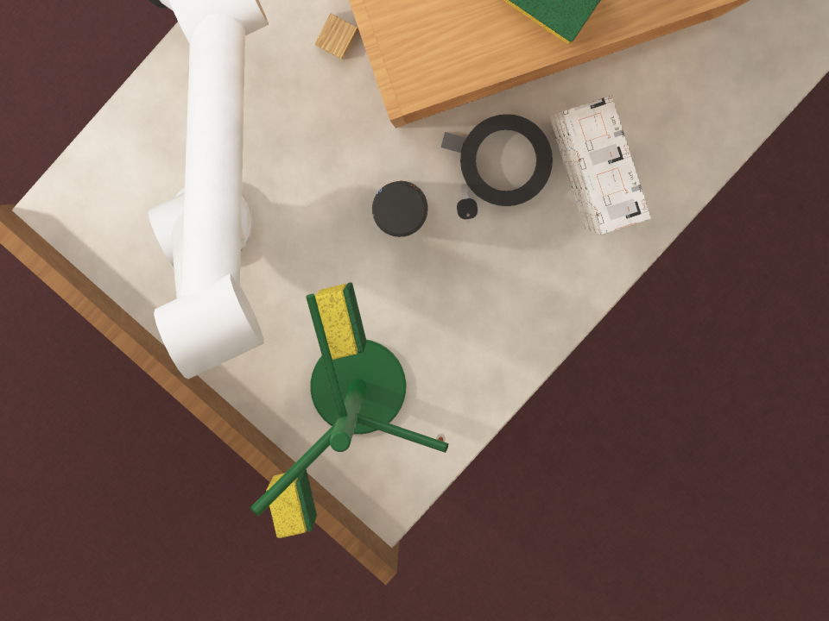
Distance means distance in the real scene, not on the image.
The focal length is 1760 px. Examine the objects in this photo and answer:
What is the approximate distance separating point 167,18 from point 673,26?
1.05 metres

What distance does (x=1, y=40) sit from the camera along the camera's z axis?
9.586 feet

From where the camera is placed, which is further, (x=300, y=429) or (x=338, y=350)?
(x=300, y=429)

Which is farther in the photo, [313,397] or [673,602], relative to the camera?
[673,602]

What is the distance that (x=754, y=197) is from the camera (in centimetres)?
293.2

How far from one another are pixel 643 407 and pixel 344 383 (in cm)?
89.5

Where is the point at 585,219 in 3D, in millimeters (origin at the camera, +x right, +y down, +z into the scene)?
(209, -112, 2156)

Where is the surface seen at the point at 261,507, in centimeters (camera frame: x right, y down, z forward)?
(-16.3, 21.0, 187.1)

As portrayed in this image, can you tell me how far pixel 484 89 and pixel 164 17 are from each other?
0.92 meters

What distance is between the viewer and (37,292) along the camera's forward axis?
295.4 cm

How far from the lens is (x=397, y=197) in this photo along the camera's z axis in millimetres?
2070

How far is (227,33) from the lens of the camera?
1917 millimetres

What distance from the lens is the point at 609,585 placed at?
2985 mm

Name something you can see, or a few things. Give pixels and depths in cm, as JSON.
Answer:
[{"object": "jar", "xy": [400, 209], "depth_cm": 207.1}]

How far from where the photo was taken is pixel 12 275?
2.95 meters

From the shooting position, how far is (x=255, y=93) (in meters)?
2.19

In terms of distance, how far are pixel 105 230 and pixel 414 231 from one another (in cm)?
40.4
